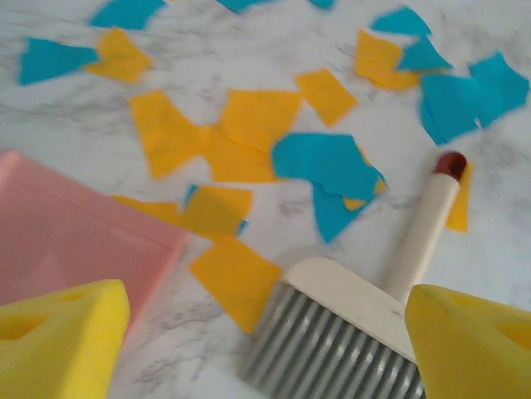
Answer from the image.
Which way, left or right, would the pink dustpan travel in the picture if someone kicked it straight away from the handle?
1. right
2. left
2
After trading the spots of the pink dustpan and the handle, which way would the pink dustpan have moved in the picture, right or left?
1. right
2. left
1
